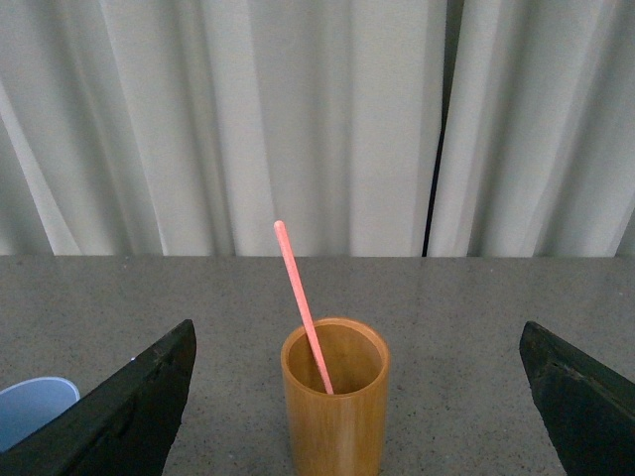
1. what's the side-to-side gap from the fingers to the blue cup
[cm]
23.2 centimetres left.
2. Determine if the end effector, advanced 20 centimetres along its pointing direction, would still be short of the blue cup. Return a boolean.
False
